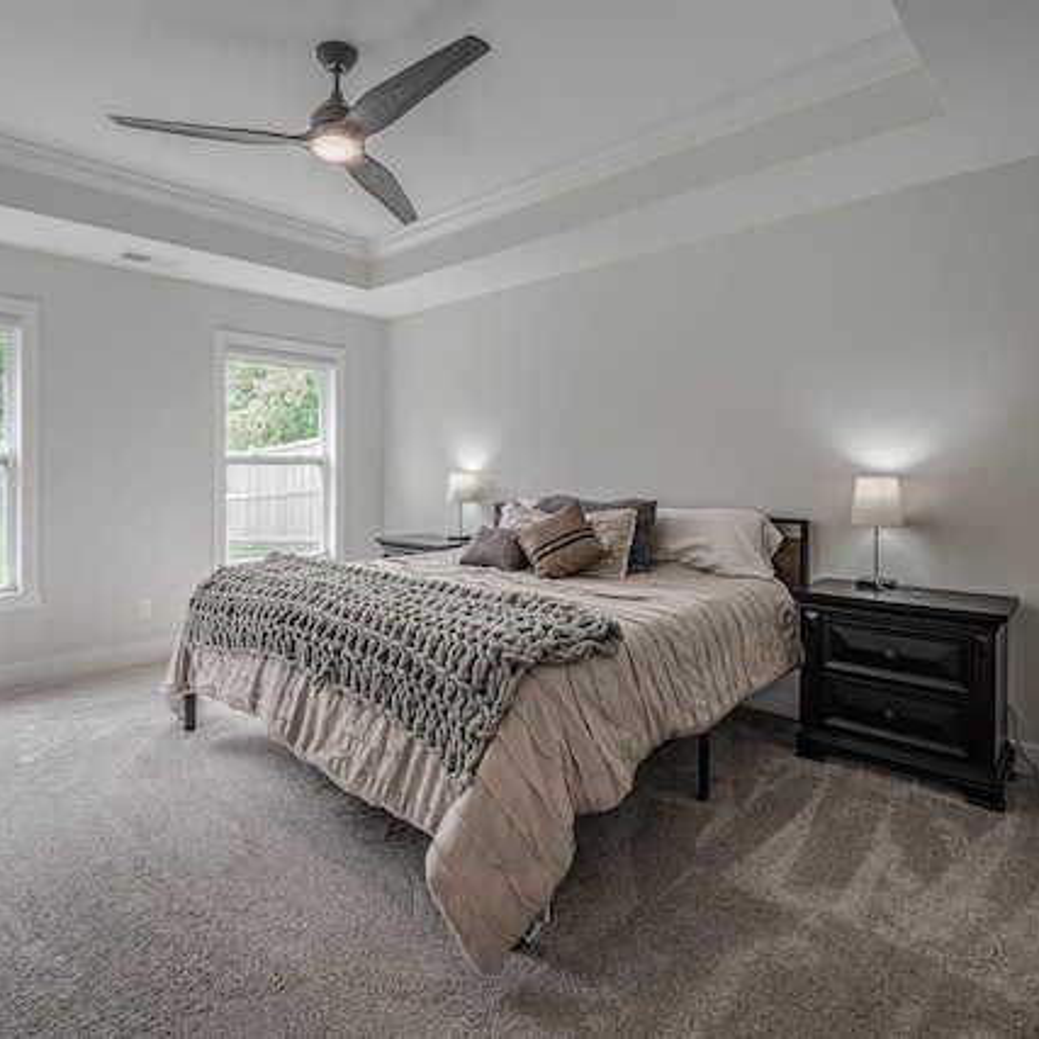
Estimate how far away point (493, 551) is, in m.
3.873
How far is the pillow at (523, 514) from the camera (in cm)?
419.1
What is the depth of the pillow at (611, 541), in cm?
368.2
